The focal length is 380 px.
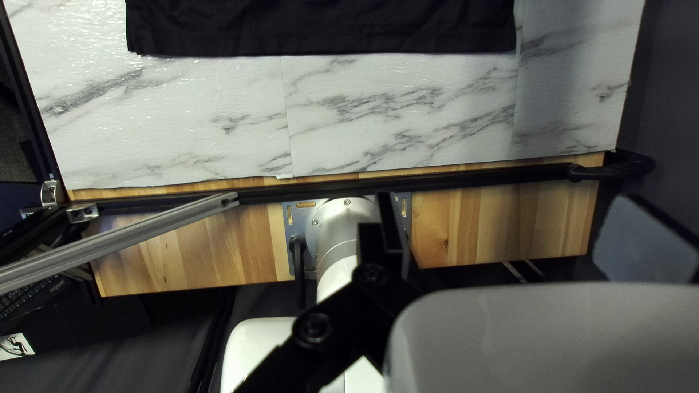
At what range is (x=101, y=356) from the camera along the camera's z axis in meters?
0.911

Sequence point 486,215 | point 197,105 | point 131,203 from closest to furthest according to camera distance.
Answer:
point 197,105 < point 131,203 < point 486,215

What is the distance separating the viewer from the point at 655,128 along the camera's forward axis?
53.6cm

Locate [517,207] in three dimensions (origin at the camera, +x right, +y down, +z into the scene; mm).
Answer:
(269, 14, 577)

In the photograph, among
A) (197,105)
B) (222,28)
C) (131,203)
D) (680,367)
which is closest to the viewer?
(680,367)

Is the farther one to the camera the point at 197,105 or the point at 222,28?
the point at 197,105

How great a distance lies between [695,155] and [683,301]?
0.574 m

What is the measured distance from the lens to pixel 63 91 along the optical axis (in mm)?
475

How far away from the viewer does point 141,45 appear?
45.9 centimetres

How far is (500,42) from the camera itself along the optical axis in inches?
19.02

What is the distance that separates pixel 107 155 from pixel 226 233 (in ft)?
0.611

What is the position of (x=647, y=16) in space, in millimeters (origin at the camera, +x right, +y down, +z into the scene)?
(408, -240, 506)

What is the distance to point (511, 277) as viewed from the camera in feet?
2.138

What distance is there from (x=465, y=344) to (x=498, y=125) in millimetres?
514

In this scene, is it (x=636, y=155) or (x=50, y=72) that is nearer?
(x=50, y=72)

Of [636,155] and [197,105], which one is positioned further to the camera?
[636,155]

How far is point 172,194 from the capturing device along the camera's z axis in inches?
20.98

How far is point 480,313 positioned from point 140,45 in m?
0.510

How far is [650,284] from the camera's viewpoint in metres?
0.082

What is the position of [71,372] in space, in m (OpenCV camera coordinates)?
(-0.613, 0.400, 0.881)

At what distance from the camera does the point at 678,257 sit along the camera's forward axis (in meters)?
0.114

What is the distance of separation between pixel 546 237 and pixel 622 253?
51.2 cm

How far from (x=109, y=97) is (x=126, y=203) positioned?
140 mm
